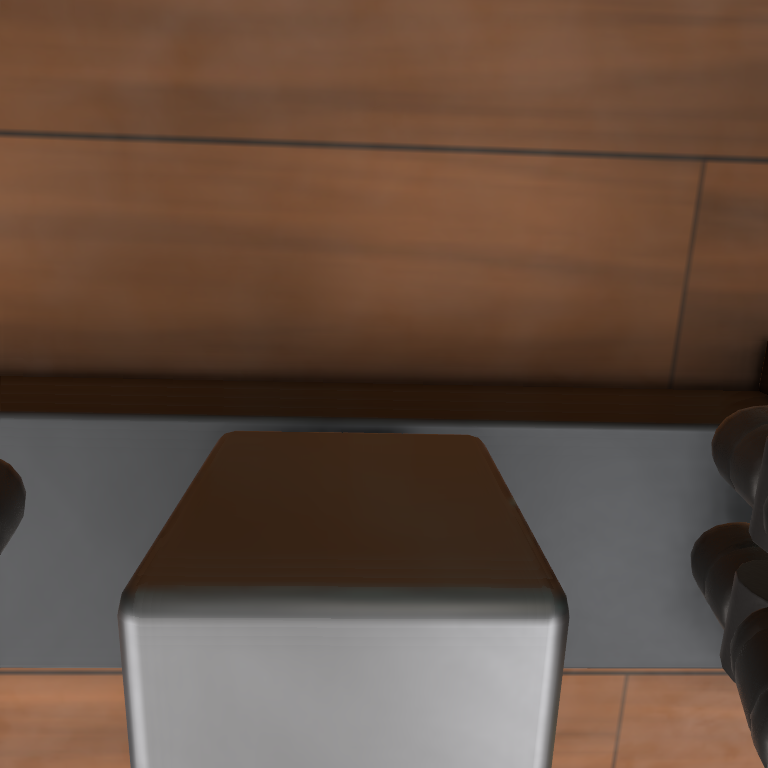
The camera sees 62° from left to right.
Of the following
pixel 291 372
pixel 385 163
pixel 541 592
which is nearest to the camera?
pixel 541 592

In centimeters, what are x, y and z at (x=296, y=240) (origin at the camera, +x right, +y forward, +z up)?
(-4.1, 29.8, 6.7)

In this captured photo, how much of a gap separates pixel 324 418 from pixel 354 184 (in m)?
0.111

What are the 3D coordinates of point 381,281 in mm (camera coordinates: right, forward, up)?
(-1, 304, 49)

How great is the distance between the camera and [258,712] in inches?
4.97

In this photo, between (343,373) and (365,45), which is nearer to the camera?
(365,45)

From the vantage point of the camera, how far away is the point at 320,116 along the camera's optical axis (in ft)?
0.932

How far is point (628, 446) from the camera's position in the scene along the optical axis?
10.45 inches

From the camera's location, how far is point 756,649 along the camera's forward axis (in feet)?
0.381

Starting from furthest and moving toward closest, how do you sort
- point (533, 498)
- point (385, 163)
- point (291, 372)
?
point (291, 372), point (385, 163), point (533, 498)

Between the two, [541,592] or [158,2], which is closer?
[541,592]

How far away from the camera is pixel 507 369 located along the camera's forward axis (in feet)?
1.041

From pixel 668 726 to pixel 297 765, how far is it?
33.4cm

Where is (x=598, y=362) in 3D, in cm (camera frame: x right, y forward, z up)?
(10.7, 31.8, 1.1)

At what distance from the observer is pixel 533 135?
0.289 meters

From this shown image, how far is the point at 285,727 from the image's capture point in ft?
0.418

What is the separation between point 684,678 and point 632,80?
12.73 inches

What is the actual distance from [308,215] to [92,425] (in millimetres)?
131

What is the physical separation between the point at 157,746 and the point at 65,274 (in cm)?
23.5

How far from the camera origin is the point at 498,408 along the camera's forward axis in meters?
0.279

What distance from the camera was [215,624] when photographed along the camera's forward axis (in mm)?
121

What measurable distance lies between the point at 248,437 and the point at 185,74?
174 millimetres

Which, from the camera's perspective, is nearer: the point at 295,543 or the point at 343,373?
the point at 295,543
